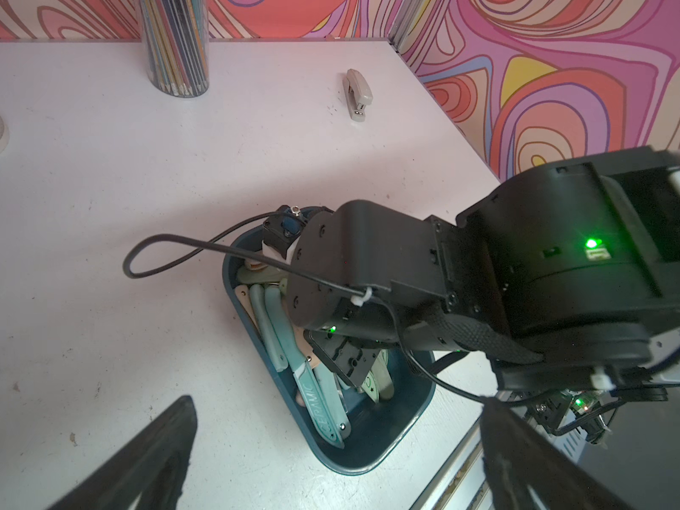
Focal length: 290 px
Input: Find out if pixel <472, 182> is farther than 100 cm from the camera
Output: no
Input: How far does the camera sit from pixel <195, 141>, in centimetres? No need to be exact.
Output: About 39 cm from the camera.
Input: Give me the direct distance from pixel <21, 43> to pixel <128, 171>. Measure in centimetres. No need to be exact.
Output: Estimated: 22 cm.
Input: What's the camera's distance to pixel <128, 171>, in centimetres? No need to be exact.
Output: It's roughly 34 cm from the lens.
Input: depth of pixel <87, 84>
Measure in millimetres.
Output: That's 367 mm.
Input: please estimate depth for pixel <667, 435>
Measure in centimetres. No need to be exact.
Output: Its depth is about 48 cm.
